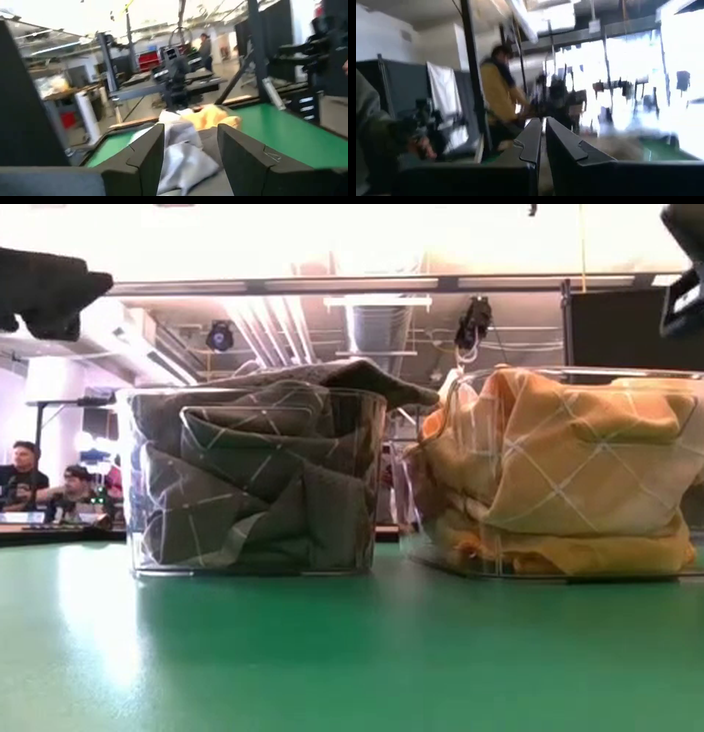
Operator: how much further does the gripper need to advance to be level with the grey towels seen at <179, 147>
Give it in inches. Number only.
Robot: 4.2
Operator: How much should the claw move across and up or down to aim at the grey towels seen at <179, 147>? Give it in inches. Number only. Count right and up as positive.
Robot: (-0.2, -3.4)
